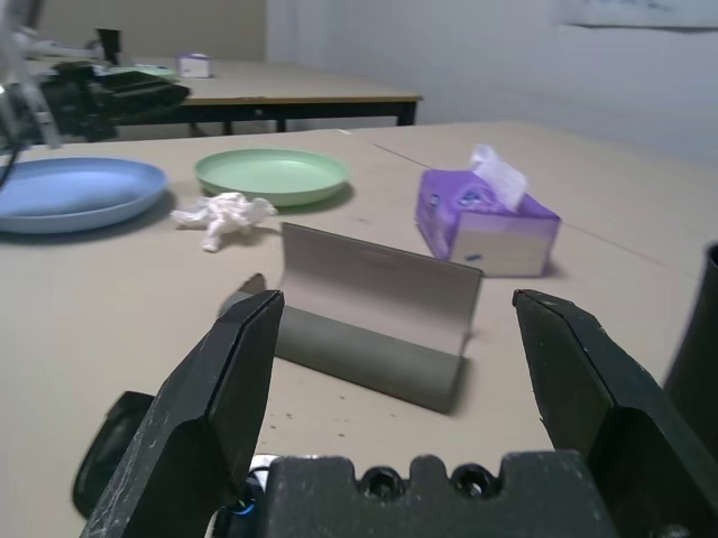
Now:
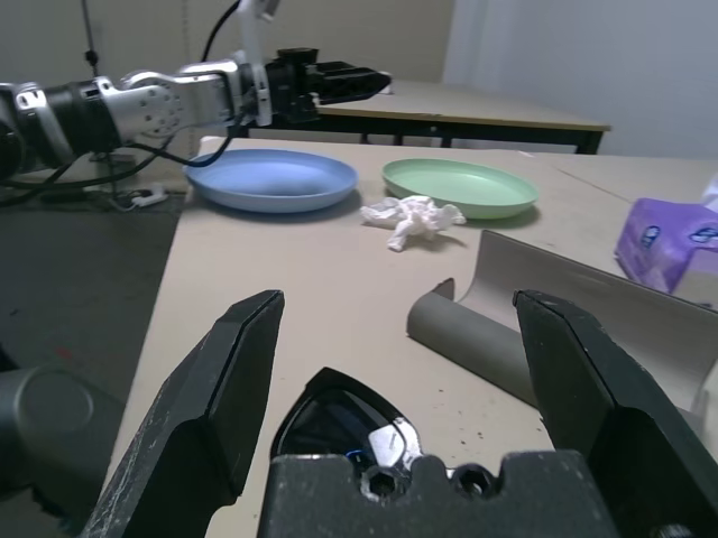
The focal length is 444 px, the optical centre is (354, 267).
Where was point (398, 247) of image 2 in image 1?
[213, 247]
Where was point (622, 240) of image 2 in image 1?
[418, 208]
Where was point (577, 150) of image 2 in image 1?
[397, 121]
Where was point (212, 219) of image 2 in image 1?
out of view
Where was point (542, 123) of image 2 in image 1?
[363, 98]
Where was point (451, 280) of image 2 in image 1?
[259, 276]
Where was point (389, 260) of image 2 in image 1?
[203, 263]
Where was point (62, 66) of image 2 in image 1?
out of view
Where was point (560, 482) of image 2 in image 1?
on the gripper
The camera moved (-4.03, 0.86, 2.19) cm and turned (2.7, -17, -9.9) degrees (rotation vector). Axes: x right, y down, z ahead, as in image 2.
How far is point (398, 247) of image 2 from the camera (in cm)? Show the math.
Match in image 1: (213, 247)
Lens distortion: small
With the camera's turn undone = (213, 247) rotated by (-2.7, 17, 9.9) degrees = (352, 257)
Parallax in x = 352 - 398 = -46 px
Pixels from centre = 352 - 354 = -2 px
Depth = (focal length × move right - pixels from centre × move ahead) / parallax = (444 × (-4.03) - (-2) × 2.19) / (-46) = (-1789.32 - (-4.38)) / (-46) = -1784.94 / (-46) = 38.8 cm
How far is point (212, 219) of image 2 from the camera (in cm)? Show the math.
Match in image 1: out of view, so can't triangulate
Estimated depth ≈ 40.4 cm
